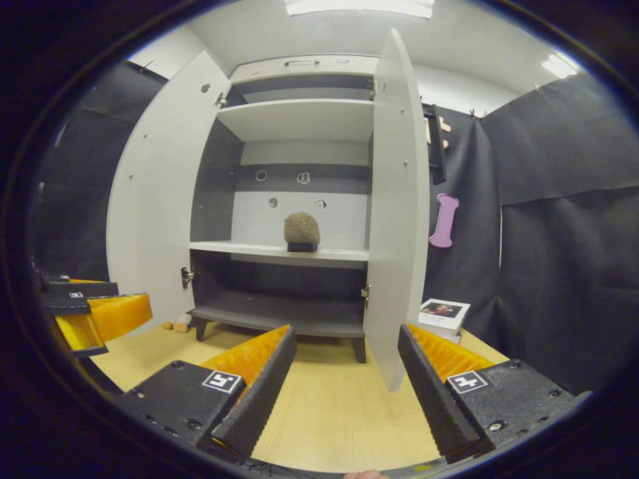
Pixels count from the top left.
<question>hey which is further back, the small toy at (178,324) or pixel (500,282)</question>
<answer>pixel (500,282)</answer>
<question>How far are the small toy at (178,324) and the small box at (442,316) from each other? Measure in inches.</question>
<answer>34.2</answer>
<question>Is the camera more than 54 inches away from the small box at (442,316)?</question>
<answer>no</answer>
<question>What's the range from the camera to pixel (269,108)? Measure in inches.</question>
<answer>19.8</answer>
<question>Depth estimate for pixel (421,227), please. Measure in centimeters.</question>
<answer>19.4</answer>
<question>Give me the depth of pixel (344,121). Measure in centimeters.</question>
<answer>56.4</answer>
